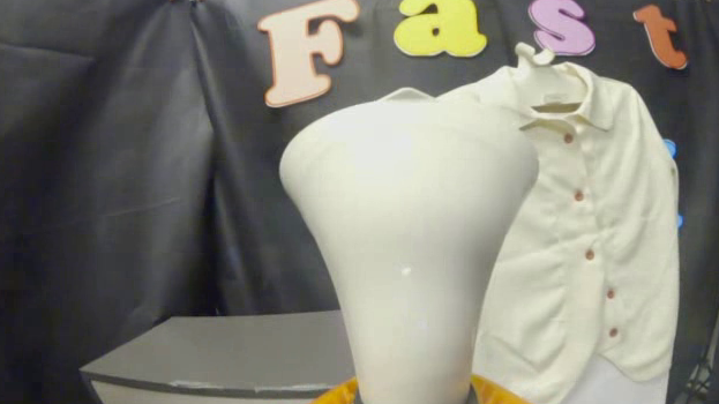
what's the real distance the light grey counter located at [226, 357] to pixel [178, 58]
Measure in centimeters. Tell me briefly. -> Just about 76.4 centimetres.
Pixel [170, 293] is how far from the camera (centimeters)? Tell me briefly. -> 67.6 centimetres or so.
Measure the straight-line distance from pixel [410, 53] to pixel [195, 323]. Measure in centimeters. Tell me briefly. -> Somewhere around 79.7 centimetres.
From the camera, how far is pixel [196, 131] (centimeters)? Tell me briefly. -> Around 80.1 centimetres.
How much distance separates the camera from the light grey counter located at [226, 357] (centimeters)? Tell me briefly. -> Around 44.6 centimetres.
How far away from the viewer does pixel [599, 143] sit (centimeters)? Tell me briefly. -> Looks like 47.5 centimetres.
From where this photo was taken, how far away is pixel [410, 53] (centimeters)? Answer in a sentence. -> I'd estimate 82.5 centimetres.
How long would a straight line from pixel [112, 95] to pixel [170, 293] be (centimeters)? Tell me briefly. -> About 48.1 centimetres apart.
